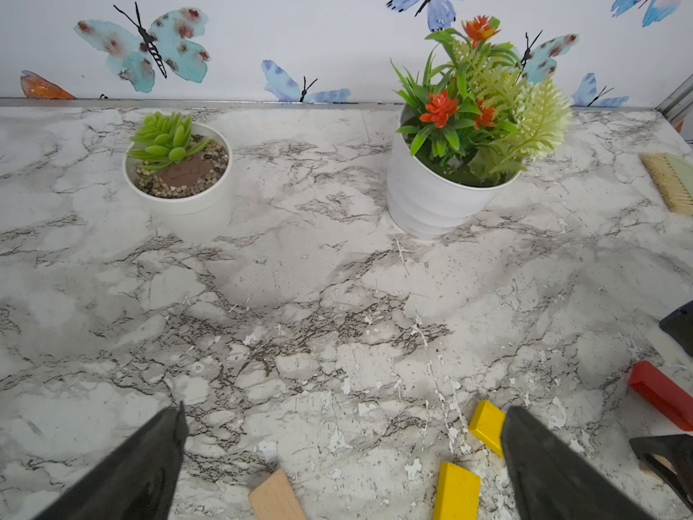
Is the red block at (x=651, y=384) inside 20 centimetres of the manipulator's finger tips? no
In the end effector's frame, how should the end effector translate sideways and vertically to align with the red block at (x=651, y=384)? 32.0 centimetres right / 18.5 centimetres down
